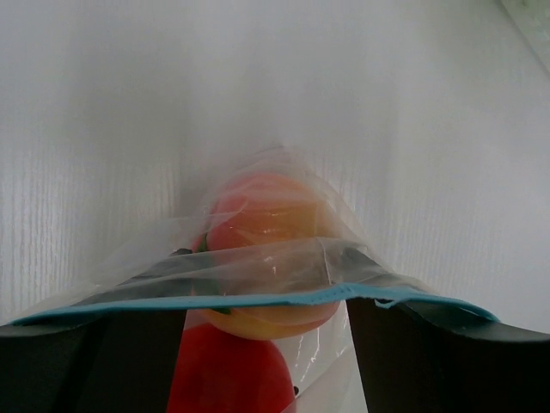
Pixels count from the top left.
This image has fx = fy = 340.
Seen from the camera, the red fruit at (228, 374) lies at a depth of sixteen centimetres.
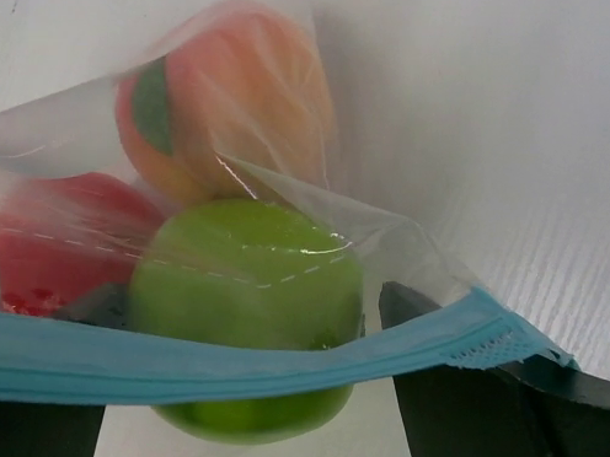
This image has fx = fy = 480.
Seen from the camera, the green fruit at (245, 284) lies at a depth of thirteen centimetres.
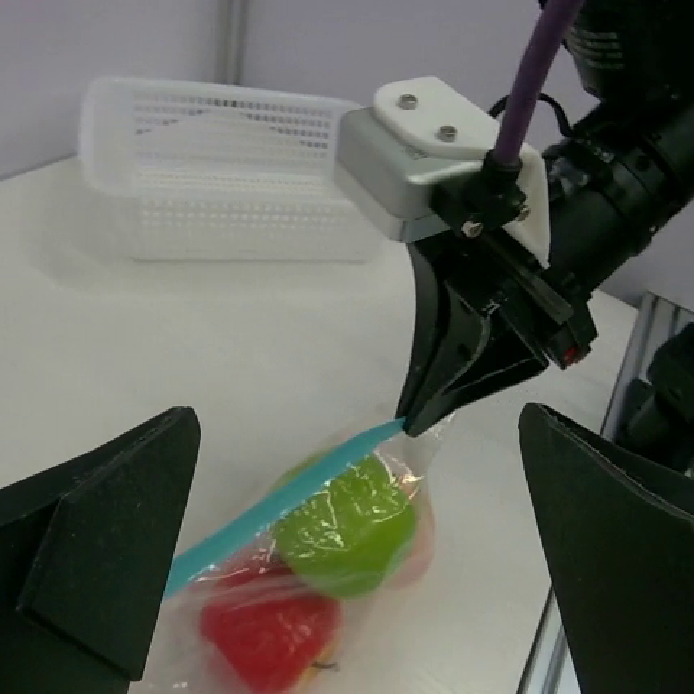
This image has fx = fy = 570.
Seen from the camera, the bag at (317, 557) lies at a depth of twenty-nine centimetres.
